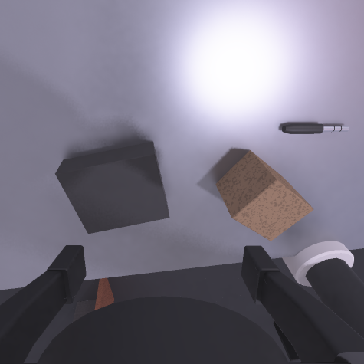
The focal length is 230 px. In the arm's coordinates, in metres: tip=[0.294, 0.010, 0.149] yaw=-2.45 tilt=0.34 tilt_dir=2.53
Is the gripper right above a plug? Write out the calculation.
Plug: at (312, 129)
Spot straight below the gripper: (155, 180)
Offset right in the image ≈ 0.155 m
Offset up in the image ≈ 0.039 m
Image right, in the arm's axes = (cos(yaw), sin(yaw)) = (cos(-2.45), sin(-2.45)) = (-0.770, -0.638)
Image up, in the arm's axes = (-sin(yaw), cos(yaw)) = (0.638, -0.770)
Move = offset right × image right + offset up × image up = 0.155 × (-0.770, -0.638) + 0.039 × (0.638, -0.770) = (-0.094, -0.129) m
Target = tip + move = (0.294, 0.010) + (-0.094, -0.129) = (0.200, -0.119) m
Distance to move = √((-0.094)² + (-0.129)²) = 0.160 m
Lined up (within 0.02 m)? 0.160 ≥ 0.02, so no
